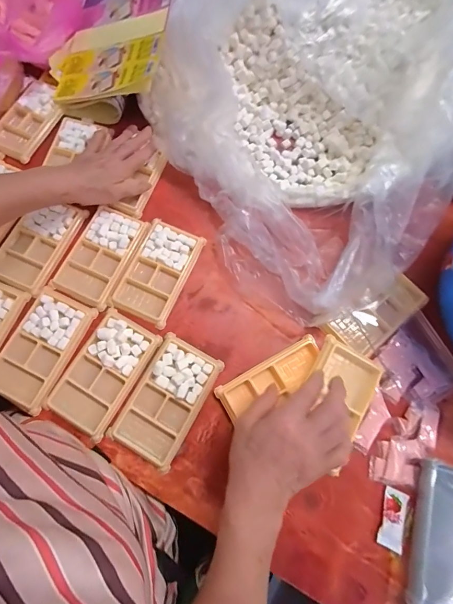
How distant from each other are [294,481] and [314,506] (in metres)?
0.10

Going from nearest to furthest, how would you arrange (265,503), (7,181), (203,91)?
(265,503)
(7,181)
(203,91)

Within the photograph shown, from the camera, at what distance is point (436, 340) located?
18.84 inches

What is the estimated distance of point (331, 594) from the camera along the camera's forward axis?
0.38 meters

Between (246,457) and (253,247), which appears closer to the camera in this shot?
(246,457)

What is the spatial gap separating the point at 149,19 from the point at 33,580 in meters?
0.61

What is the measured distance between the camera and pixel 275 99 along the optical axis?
1.760ft

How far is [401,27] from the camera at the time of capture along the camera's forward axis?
46.6cm

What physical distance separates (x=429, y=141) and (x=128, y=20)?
0.45 m

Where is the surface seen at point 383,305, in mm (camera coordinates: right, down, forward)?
(202, 2, 473)

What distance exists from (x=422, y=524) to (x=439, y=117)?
45.5 cm

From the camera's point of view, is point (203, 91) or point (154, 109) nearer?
point (203, 91)

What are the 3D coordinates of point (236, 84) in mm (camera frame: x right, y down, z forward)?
(11, -347, 524)

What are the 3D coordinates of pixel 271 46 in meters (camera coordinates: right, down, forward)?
(0.063, -0.385, 0.496)

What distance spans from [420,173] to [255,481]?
397 mm

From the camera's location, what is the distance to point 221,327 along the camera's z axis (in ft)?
1.46

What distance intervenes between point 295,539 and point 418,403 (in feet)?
0.69

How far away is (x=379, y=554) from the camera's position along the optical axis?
397 millimetres

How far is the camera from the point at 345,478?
41.3 centimetres

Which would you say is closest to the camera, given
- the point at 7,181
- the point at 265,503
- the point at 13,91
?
the point at 265,503

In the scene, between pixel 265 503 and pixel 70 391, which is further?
pixel 70 391

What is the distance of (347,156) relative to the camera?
1.667 feet

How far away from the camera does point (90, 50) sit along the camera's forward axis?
47.5cm
